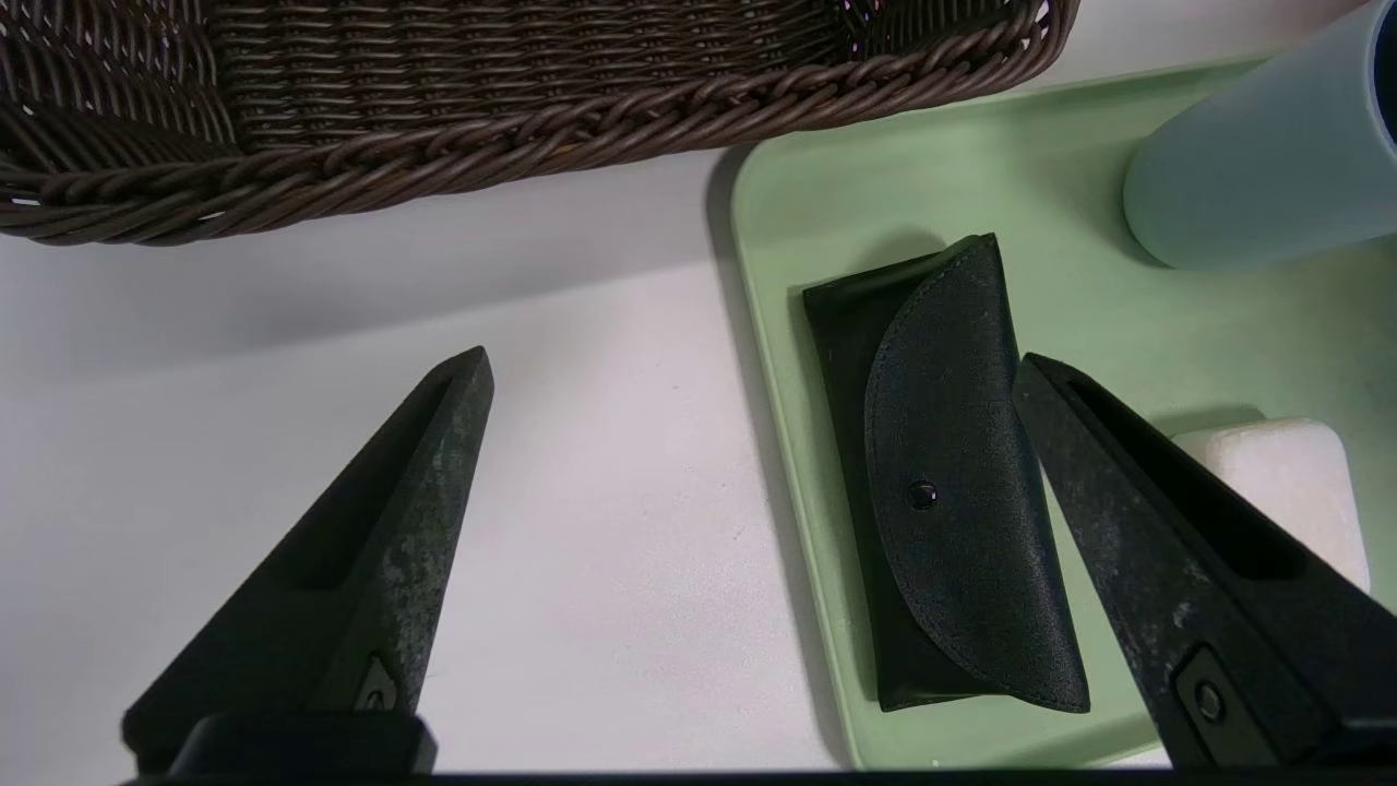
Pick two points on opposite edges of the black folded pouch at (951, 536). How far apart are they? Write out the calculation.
Physical span ≈ 15.9 cm
Edge pixels: (896, 264), (983, 694)
Span in the image = √((983 − 896)² + (694 − 264)²) = 439 px
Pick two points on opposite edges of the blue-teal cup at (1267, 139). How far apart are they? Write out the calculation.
Physical span ≈ 6.8 cm
Edge pixels: (1251, 71), (1295, 257)
Span in the image = √((1295 − 1251)² + (257 − 71)²) = 191 px
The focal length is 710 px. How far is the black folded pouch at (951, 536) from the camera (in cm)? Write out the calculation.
Depth = focal length × physical span ÷ span in the image = 710 × 15.9 ÷ 439 = 25.7 cm
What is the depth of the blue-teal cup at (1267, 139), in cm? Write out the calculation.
Depth = focal length × physical span ÷ span in the image = 710 × 6.8 ÷ 191 = 25.3 cm
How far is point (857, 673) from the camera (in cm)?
27.0
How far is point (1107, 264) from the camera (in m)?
0.299
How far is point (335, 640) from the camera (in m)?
0.068
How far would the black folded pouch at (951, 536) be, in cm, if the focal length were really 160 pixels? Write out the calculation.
Depth = focal length × physical span ÷ span in the image = 160 × 15.9 ÷ 439 = 5.8 cm
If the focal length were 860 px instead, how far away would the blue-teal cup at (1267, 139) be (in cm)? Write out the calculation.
Depth = focal length × physical span ÷ span in the image = 860 × 6.8 ÷ 191 = 30.6 cm
